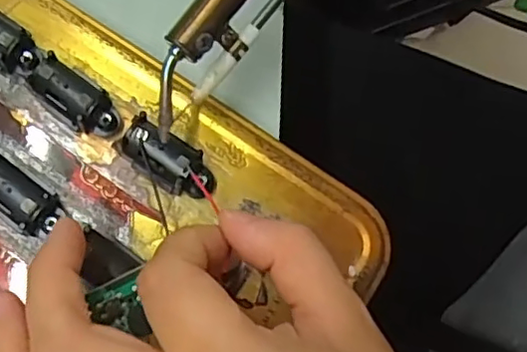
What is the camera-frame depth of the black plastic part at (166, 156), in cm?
21.0
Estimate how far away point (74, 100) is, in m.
0.209
